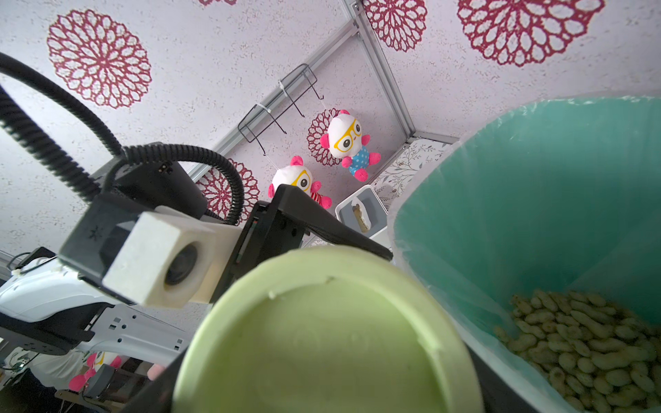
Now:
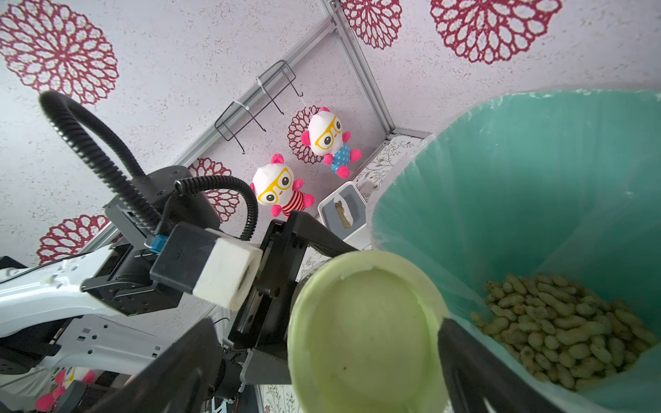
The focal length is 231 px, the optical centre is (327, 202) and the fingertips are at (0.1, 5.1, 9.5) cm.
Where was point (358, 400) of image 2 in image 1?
out of view
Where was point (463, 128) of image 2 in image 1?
[492, 135]
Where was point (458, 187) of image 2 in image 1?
[485, 195]
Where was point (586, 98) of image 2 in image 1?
[634, 105]
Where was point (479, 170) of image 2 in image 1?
[509, 178]
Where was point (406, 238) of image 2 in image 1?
[429, 247]
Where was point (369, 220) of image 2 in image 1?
[390, 227]
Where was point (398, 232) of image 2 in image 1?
[421, 240]
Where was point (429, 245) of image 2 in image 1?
[452, 254]
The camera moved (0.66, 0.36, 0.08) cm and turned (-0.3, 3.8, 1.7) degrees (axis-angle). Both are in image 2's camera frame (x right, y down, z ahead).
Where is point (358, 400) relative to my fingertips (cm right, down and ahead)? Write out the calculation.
Match in image 1: out of view, so can't triangulate
Depth ≈ 9.4 cm
Right of the camera ≈ 1.3 cm
Down from the camera ≈ 7.5 cm
From the fingertips = (right, down, depth) - fingertips = (1.3, 7.5, 9.4) - (0.1, 5.1, 9.5) = (1.2, 2.4, -0.1) cm
Would the fingertips close on that exact spot? no
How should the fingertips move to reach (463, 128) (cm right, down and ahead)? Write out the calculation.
Match in image 1: (492, 135)
Lens distortion: small
Corrected for the turn = (492, 135) rotated by (0.3, -3.8, -1.7) degrees = (468, 132)
Shift in x = 468 - 463 = 5 px, too small to triangulate
Depth ≈ 25.8 cm
Right of the camera ≈ 15.2 cm
Down from the camera ≈ -7.6 cm
From the fingertips = (right, down, depth) - fingertips = (15.2, -7.6, 25.8) - (0.1, 5.1, 9.5) = (15.1, -12.7, 16.3) cm
Would the fingertips close on that exact spot? no
